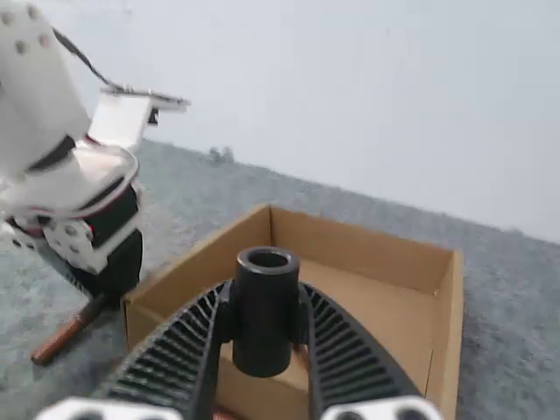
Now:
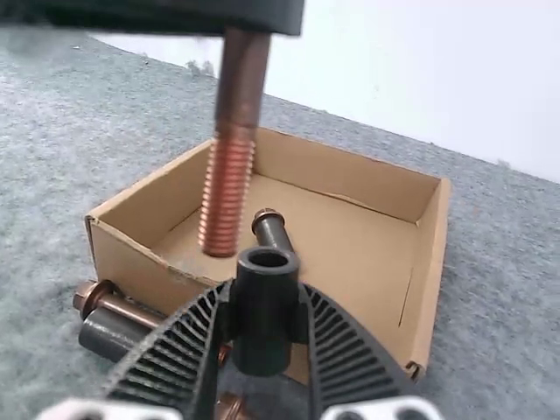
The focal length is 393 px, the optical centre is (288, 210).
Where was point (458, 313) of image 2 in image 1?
[485, 386]
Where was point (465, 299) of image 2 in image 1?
[490, 371]
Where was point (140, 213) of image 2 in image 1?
[170, 294]
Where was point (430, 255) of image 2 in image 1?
[449, 326]
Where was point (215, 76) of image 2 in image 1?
[234, 160]
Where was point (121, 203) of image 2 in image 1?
[153, 285]
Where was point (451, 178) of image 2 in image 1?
[465, 248]
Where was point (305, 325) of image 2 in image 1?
on the gripper
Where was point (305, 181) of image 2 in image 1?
[323, 256]
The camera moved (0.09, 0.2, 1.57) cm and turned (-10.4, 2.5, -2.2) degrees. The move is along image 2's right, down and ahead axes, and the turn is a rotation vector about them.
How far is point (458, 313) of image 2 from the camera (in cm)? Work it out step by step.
In image 1: (485, 386)
Lens distortion: small
With the camera's turn undone = (485, 386) rotated by (10.4, -2.5, 2.2) degrees = (448, 310)
Disparity in x = 448 − 458 = -10 px
Pixels from centre = 448 − 288 = 160 px
Depth = (focal length × move right − pixels from centre × move ahead) ÷ disparity = (393 × 0.09 − 160 × 1.57) ÷ (-10) = (35.37 − 251.2) ÷ (-10) = -215.83 ÷ (-10) = 21.6 cm
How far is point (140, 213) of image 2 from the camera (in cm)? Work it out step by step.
In image 1: (170, 294)
Lens distortion: small
With the camera's turn undone = (170, 294) rotated by (10.4, -2.5, 2.2) degrees = (152, 217)
Disparity in x = 152 − 140 = 12 px
Pixels from centre = 152 − 288 = -136 px
Depth = (focal length × move right − pixels from centre × move ahead) ÷ disparity = (393 × 0.09 − (-136) × 1.57) ÷ 12 = (35.37 − (-213.52)) ÷ 12 = 248.89 ÷ 12 = 20.7 cm
